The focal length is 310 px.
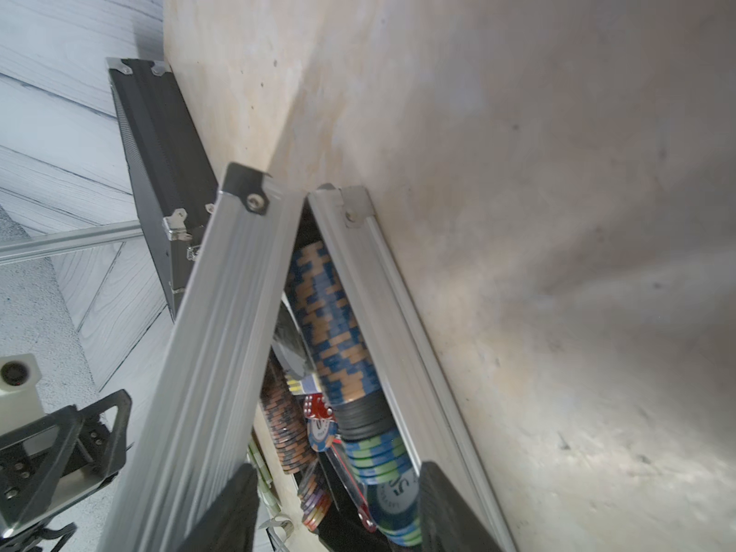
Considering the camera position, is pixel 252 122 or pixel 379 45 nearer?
pixel 379 45

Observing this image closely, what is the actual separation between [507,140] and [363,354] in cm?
9.0

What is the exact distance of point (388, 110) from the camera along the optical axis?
13.0 centimetres

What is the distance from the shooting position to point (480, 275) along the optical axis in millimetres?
120

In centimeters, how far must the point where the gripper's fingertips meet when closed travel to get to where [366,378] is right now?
4.2

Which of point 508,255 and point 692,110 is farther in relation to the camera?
point 508,255

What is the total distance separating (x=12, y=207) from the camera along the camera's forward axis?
1.547 feet

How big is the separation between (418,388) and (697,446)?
0.265 feet

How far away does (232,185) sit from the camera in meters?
0.114

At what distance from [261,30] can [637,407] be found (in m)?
0.238

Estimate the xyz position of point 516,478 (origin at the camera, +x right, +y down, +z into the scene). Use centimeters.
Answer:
(6.2, 7.9, 13.3)

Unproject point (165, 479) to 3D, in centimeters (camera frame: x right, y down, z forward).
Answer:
(-5.4, 5.1, 7.6)

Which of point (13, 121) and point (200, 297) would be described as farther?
point (13, 121)

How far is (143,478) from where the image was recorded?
0.074 meters

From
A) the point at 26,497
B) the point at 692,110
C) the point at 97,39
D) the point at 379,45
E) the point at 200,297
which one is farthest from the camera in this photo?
the point at 97,39

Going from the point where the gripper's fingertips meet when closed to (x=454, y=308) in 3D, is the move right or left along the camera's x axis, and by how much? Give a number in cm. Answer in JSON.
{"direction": "right", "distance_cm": 4.4}

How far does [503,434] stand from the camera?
132 millimetres

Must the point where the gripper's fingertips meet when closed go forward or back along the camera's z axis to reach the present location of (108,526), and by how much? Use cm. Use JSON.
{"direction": "back", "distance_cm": 2.5}

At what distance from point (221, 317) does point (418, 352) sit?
8.7cm

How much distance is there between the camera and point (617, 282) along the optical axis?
90 mm

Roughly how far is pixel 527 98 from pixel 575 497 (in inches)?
4.95

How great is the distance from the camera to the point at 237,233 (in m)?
0.110

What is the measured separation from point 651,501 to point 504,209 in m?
0.092

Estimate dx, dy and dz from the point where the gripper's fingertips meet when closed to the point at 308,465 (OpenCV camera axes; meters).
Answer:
(-0.040, 0.086, 0.144)

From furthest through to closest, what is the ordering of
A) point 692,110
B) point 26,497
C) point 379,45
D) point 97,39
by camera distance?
point 97,39 > point 26,497 > point 379,45 > point 692,110

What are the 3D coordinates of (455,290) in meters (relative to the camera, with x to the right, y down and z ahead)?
(0.035, 0.006, 0.131)

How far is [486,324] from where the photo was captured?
4.89 inches
